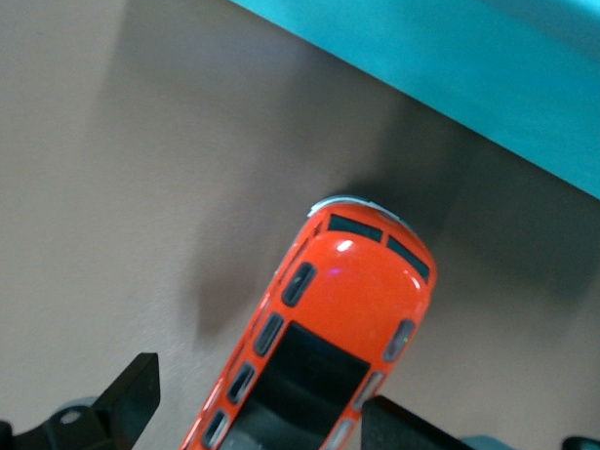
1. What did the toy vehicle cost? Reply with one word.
Unknown
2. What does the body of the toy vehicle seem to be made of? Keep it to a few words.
Shiny plastic or painted metal.
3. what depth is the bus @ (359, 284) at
11.4 centimetres
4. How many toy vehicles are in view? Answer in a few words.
Just one.
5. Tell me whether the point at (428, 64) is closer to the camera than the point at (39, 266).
Yes
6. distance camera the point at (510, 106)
11.0 centimetres
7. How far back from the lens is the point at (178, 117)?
16.7 centimetres
